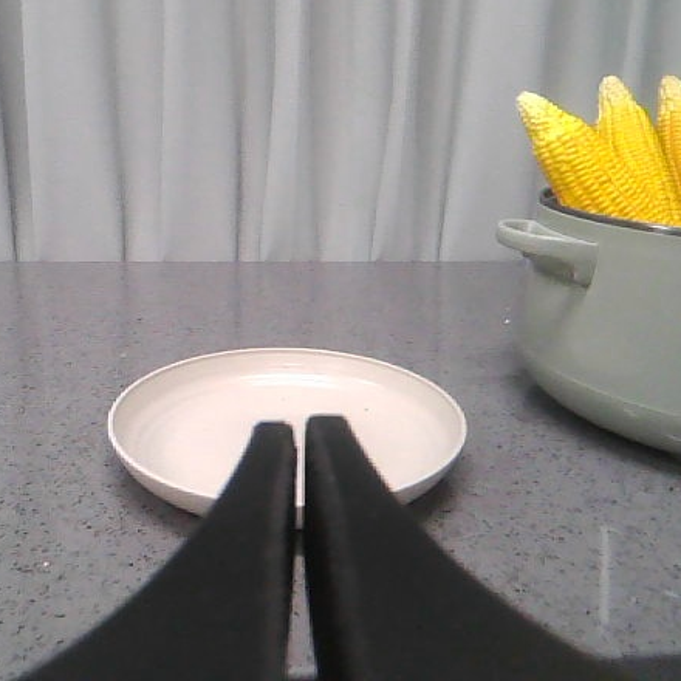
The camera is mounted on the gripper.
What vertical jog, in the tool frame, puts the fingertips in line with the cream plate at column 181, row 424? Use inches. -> It's 6.6 inches down.
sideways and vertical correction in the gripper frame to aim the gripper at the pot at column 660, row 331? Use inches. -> Go 7.6 inches right and 4.1 inches down.
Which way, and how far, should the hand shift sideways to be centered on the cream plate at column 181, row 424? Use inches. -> Best guess: 2.5 inches left.
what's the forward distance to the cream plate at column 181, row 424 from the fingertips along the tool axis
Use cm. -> Around 27.5 centimetres to go.
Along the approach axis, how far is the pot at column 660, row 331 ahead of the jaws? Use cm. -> 26.3 centimetres forward.
